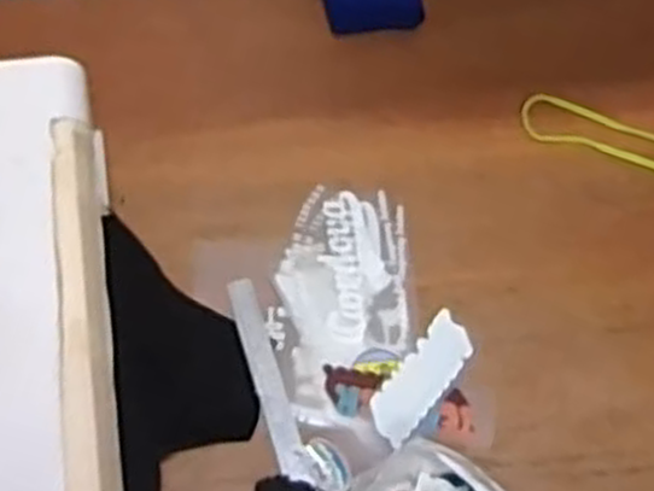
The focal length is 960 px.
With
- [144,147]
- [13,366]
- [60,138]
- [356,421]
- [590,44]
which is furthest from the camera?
[590,44]

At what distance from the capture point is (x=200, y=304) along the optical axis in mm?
908

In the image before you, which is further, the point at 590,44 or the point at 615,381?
the point at 590,44

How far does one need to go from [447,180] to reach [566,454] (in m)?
0.31

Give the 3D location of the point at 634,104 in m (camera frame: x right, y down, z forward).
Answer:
(0.338, -0.156, 1.089)

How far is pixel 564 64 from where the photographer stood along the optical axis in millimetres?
1108

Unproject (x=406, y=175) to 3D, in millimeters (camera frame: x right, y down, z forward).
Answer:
(83, -74, 1029)

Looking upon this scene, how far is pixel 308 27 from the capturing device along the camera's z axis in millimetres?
1130

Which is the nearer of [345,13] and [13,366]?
[13,366]

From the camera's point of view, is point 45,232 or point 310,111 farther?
point 310,111

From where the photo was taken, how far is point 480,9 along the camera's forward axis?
44.93 inches

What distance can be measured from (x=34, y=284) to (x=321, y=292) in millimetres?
312

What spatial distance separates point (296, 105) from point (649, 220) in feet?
1.29

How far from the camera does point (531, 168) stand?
41.12 inches

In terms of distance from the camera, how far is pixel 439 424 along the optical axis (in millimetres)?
890

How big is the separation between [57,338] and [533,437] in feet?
1.47

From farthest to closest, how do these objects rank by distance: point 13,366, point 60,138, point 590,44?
point 590,44, point 60,138, point 13,366

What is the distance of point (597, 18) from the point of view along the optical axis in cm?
112.8

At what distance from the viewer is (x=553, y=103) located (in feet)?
3.56

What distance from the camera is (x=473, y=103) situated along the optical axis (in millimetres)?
1083

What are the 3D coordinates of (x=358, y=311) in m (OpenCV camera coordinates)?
(0.031, 0.065, 0.941)

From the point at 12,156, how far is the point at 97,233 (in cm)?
9.4

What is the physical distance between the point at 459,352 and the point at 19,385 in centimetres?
42.2
